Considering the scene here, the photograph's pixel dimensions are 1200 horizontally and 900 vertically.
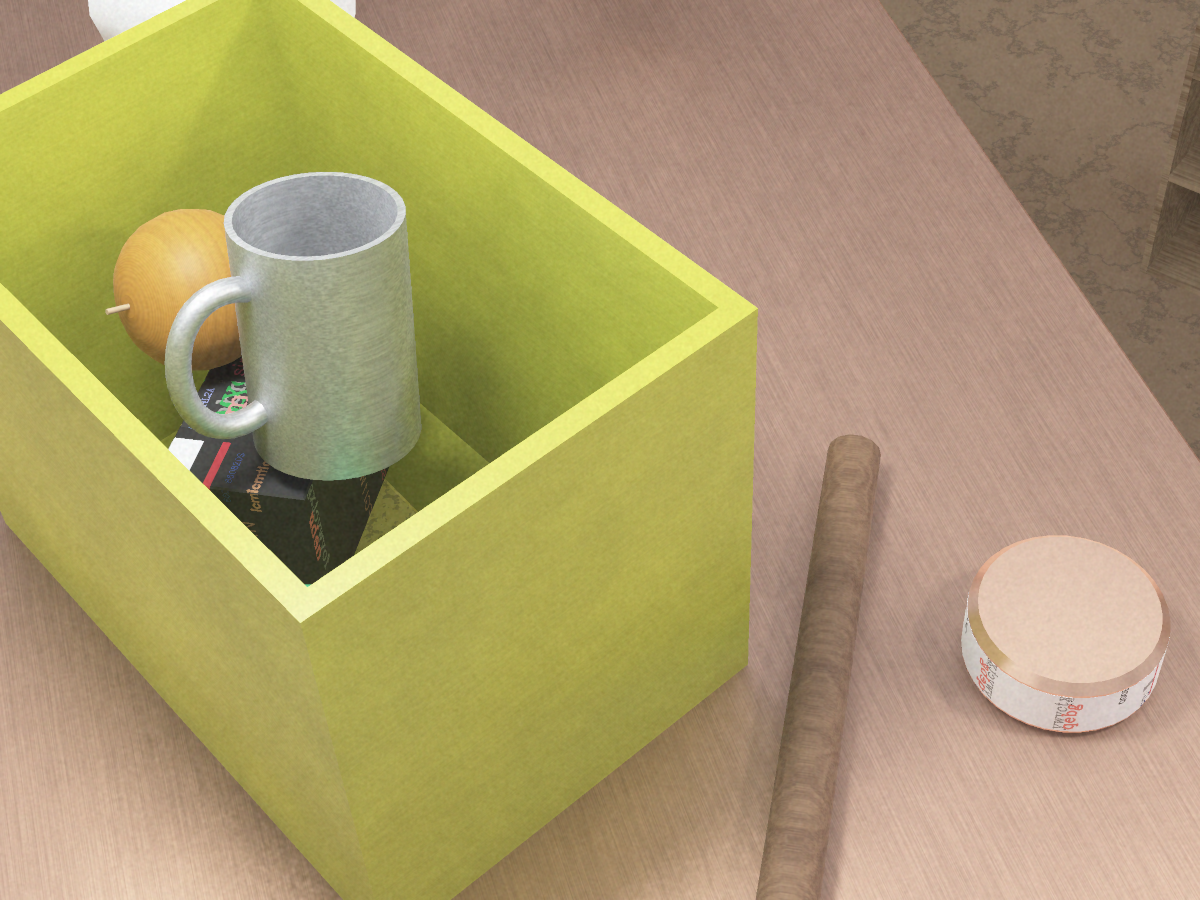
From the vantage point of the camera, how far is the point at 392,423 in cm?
76.9

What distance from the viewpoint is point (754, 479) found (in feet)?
3.023

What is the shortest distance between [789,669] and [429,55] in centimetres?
48.1

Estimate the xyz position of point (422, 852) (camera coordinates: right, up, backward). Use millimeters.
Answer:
(-68, -155, -743)

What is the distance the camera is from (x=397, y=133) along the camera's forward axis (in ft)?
2.668

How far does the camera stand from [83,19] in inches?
46.66

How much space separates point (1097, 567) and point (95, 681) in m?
0.443

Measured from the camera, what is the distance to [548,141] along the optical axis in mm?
1091

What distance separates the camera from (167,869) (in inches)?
31.37

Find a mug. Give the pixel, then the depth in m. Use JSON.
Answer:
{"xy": [313, 327], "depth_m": 0.728}

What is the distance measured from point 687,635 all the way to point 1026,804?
15.7 centimetres

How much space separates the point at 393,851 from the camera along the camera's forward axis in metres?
0.727

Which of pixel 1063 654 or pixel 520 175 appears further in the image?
pixel 1063 654

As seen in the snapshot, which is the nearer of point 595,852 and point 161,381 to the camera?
point 595,852

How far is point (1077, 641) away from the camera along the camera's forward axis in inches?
31.89

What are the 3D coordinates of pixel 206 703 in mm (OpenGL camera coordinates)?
(-159, -103, -784)

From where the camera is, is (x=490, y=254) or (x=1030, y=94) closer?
(x=490, y=254)

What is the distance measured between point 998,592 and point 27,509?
427mm
